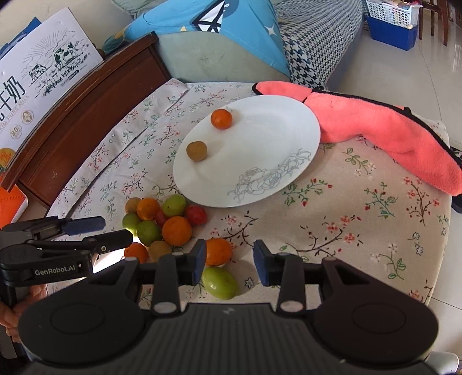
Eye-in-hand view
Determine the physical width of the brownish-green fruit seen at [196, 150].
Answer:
0.029 meters
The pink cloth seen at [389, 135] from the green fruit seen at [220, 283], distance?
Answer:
0.239 meters
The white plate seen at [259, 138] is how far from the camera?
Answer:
0.282 meters
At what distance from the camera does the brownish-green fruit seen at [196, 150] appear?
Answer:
0.287 meters
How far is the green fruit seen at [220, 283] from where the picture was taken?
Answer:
0.176 meters
